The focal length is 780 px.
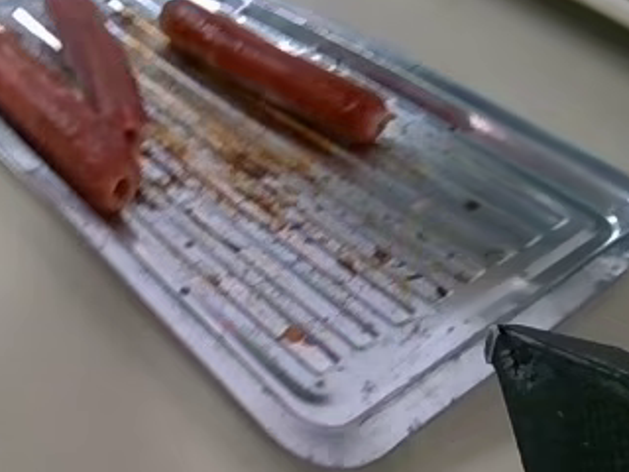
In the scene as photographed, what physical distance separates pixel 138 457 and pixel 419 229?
0.105 meters

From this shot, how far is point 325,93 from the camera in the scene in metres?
0.238

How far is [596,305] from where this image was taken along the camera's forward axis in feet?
0.675

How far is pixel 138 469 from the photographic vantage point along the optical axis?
132 millimetres

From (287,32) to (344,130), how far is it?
0.233 ft

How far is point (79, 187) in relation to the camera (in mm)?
183

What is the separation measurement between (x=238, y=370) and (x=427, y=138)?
0.414 ft

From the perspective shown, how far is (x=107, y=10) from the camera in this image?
11.26 inches

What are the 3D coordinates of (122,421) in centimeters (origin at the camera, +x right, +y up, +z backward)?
(-3.6, -3.5, -14.0)

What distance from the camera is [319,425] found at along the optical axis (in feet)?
0.467

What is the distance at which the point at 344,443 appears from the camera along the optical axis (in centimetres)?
14.1

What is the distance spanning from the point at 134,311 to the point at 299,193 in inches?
2.60

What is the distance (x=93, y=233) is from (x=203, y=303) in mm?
30

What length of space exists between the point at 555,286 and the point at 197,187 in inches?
3.64

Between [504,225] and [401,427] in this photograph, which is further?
[504,225]

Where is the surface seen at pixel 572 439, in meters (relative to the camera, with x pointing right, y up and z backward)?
(0.027, -0.022, -0.086)

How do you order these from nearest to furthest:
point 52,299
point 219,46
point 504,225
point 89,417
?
point 89,417 < point 52,299 < point 504,225 < point 219,46

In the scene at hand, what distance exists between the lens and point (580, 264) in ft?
0.669

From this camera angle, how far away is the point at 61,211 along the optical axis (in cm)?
17.5

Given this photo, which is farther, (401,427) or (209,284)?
(209,284)

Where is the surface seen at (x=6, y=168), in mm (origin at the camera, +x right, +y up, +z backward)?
(-82, 19, -200)

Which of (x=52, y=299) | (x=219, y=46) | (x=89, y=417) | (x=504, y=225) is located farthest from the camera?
(x=219, y=46)
